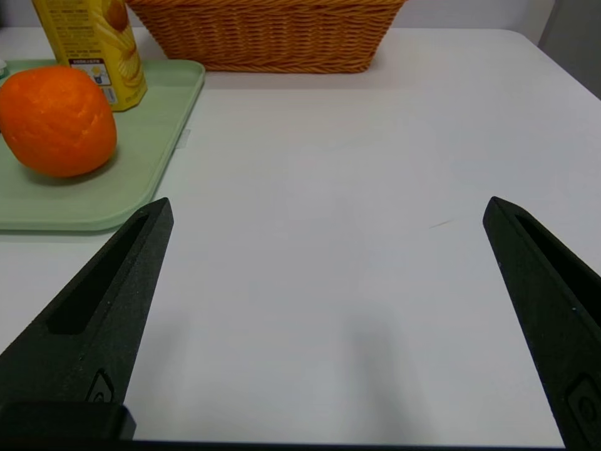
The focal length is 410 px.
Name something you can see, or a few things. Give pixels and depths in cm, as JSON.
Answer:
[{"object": "orange fruit", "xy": [56, 121], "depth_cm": 25.3}, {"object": "carton", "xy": [94, 50], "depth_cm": 33.5}]

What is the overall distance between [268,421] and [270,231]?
117mm

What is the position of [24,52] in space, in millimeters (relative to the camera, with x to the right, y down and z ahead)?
(-331, -208, 477)

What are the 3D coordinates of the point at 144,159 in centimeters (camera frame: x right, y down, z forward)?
(-12.1, -5.1, 31.3)

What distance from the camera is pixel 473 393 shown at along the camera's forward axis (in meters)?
0.183

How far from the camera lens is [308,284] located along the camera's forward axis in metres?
0.228

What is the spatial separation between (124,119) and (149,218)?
293 millimetres

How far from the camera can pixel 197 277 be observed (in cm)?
23.0

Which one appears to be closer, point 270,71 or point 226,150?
point 226,150

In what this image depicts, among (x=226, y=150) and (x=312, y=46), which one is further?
(x=312, y=46)

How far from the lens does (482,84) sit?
1.384 feet

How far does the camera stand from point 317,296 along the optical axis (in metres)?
0.222

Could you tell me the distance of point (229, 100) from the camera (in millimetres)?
386

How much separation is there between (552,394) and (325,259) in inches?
6.40

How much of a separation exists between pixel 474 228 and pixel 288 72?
0.270m

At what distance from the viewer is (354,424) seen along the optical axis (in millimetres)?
173

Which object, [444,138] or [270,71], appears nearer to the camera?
[444,138]

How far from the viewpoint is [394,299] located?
221 mm
